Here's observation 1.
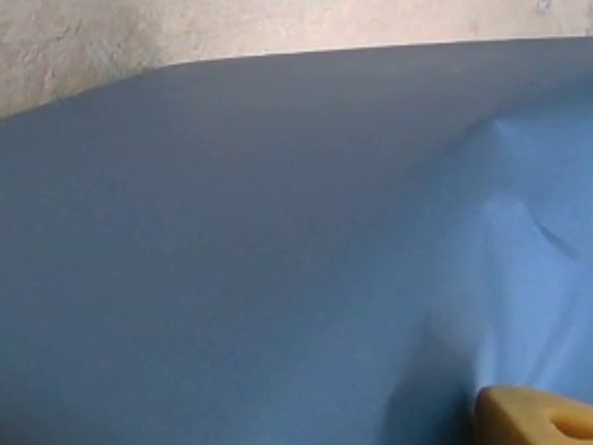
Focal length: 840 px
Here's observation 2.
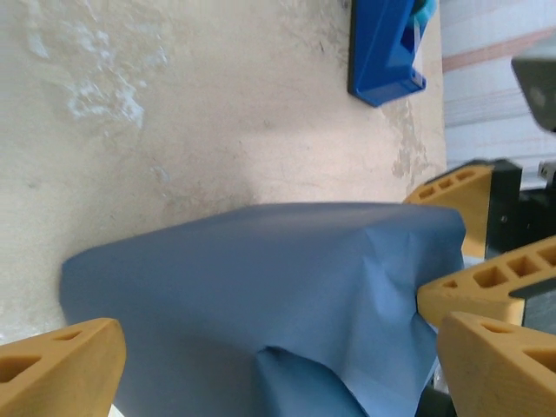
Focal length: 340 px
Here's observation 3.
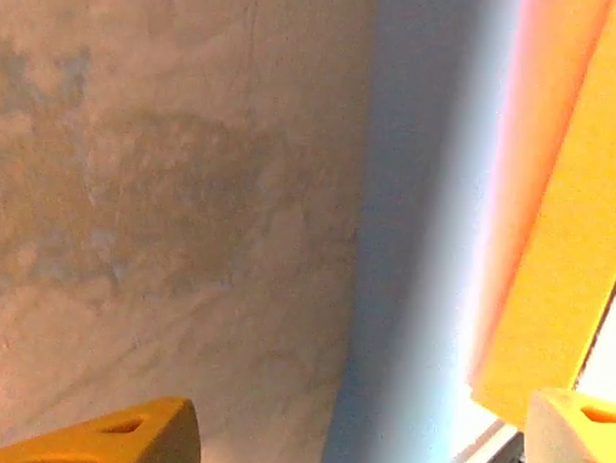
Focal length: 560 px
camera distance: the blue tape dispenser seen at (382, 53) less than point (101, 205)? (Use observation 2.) no
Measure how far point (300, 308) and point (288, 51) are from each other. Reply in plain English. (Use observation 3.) Somewhere around 7.8cm.
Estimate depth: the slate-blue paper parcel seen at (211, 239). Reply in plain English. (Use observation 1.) Roughly 10.2cm.
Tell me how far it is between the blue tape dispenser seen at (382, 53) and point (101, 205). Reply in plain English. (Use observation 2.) Best guess: 31.0cm.
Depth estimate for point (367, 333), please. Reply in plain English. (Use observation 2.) Estimated at 11.4cm.
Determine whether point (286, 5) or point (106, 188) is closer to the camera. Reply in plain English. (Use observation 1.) It's point (106, 188).
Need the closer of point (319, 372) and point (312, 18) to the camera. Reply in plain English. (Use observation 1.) Point (319, 372) is closest.
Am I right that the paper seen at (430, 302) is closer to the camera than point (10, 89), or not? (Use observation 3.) no
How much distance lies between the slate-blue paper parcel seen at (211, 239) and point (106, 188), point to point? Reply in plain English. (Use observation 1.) ~3.4cm
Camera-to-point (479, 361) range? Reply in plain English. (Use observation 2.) About 7.6cm from the camera.
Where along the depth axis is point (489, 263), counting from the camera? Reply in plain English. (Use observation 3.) Roughly 18.7cm.
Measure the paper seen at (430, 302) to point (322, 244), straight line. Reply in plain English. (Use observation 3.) I get 4.8cm.
